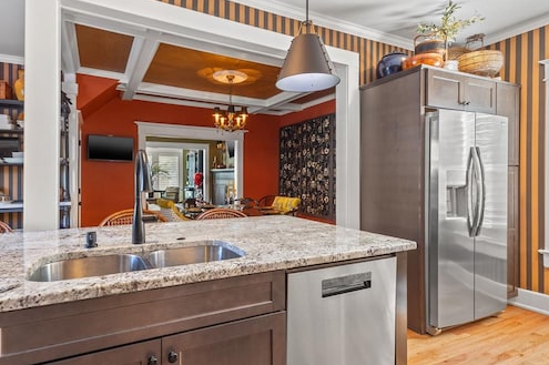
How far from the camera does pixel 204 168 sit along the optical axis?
407 inches

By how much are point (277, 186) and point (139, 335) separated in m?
6.31

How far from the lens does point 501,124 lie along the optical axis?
10.2 feet

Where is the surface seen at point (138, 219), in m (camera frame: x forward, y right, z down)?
(1.52, -0.65, 0.17)

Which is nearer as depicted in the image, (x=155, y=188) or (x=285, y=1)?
(x=285, y=1)

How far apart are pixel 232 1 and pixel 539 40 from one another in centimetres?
297

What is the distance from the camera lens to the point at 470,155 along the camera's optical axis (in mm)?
2903

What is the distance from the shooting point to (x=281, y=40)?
9.53ft

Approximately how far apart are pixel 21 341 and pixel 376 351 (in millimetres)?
1381

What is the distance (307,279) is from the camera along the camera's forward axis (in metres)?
1.35

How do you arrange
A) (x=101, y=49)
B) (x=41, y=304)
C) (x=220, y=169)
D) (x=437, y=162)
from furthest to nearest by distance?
(x=220, y=169)
(x=101, y=49)
(x=437, y=162)
(x=41, y=304)

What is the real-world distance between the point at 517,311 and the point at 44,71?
14.7 ft

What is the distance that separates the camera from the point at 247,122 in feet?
22.8

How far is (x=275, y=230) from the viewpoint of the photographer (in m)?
1.96

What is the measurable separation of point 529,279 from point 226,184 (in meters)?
7.37

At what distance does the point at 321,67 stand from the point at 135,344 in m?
1.55

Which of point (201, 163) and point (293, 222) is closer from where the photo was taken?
point (293, 222)

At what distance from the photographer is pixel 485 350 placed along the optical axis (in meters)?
2.61

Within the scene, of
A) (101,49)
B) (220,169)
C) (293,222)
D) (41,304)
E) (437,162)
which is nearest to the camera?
(41,304)

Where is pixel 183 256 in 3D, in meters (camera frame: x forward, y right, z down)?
(1.57, -0.44, 0.36)

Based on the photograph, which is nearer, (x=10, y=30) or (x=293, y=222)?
(x=293, y=222)

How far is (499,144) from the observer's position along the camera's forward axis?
311 centimetres

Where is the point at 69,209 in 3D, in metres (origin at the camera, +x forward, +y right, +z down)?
(3.88, -2.53, 0.33)
